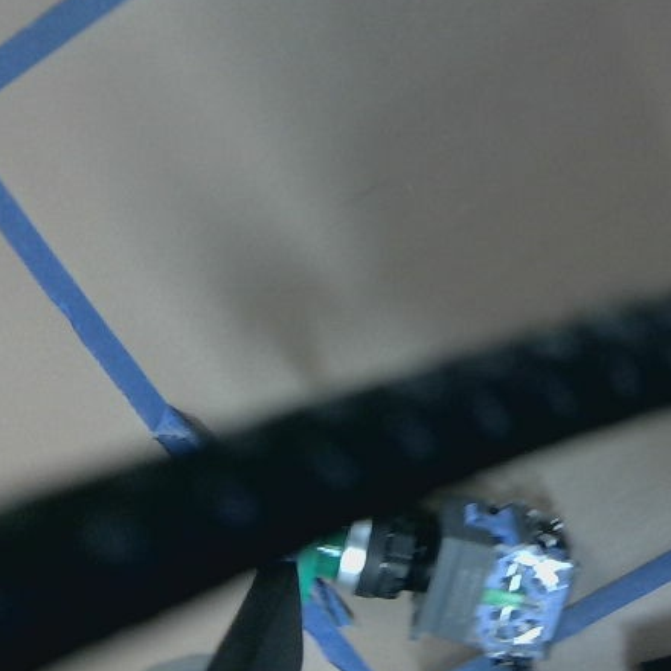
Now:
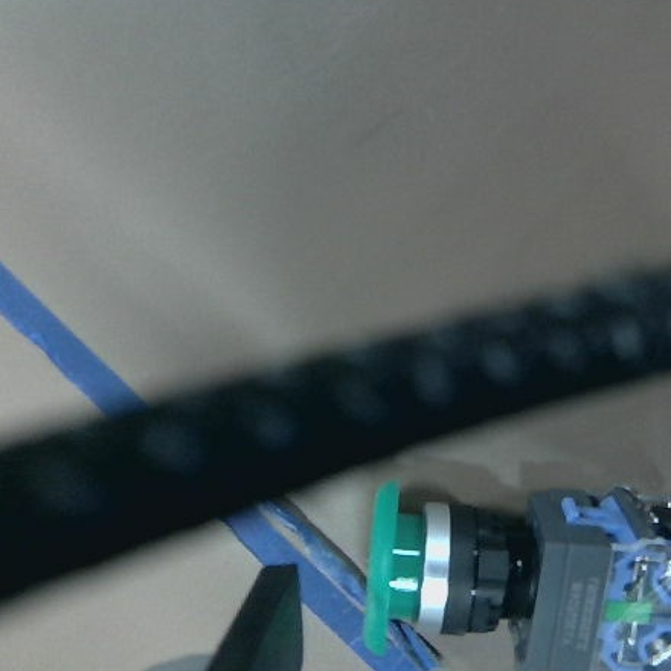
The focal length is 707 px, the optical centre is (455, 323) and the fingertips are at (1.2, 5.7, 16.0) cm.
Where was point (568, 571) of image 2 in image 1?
[459, 561]
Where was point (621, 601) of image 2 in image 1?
[497, 590]
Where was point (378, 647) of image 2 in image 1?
[303, 600]
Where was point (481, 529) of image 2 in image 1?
[397, 518]
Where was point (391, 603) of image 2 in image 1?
[317, 564]
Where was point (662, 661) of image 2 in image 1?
[525, 641]
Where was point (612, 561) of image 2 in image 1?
[494, 558]
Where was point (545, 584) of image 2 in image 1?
[439, 568]
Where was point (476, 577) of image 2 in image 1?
[387, 553]
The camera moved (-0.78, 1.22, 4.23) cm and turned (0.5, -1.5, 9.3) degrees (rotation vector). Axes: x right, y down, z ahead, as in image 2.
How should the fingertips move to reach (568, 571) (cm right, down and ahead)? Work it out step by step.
Match in image 1: (459, 561)
Lens distortion: small
Corrected for the turn = (459, 561) rotated by (-0.5, 1.5, -9.3) degrees = (517, 563)
Parallax in x = 517 - 568 = -51 px
Pixels from centre = 517 - 455 = 62 px
Depth = (focal length * move right - pixels from centre * move ahead) / parallax = (707 * (-0.78) - 62 * 4.23) / (-51) = (-551.46 - 262.26) / (-51) = -813.72 / (-51) = 16.0 cm
Right of the camera = (x - centre x) * depth / focal length = (568 - 455) * 16.0 / 707 = 2.6 cm
Down from the camera = (y - centre y) * depth / focal length = (571 - 323) * 16.0 / 707 = 5.6 cm
Offset = (right, down, depth) - fingertips = (2.6, 5.6, 16.0) - (1.2, 5.7, 16.0) = (1.4, -0.1, 0.0) cm
If I closed now, would that point be between the fingertips? yes
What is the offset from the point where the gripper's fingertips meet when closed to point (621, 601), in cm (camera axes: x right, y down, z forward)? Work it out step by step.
Match in image 1: (497, 590)
Lens distortion: small
Corrected for the turn = (497, 590) rotated by (-0.5, 1.5, -9.3) degrees = (559, 586)
Parallax in x = 559 - 621 = -62 px
Pixels from centre = 559 - 455 = 104 px
Depth = (focal length * move right - pixels from centre * move ahead) / parallax = (707 * (-0.78) - 104 * 4.23) / (-62) = (-551.46 - 439.92) / (-62) = -991.38 / (-62) = 16.0 cm
Right of the camera = (x - centre x) * depth / focal length = (621 - 455) * 16.0 / 707 = 3.8 cm
Down from the camera = (y - centre y) * depth / focal length = (601 - 323) * 16.0 / 707 = 6.3 cm
Offset = (right, down, depth) - fingertips = (3.8, 6.3, 16.0) - (1.2, 5.7, 16.0) = (2.6, 0.6, 0.0) cm
If I closed now, would that point be between the fingertips? maybe
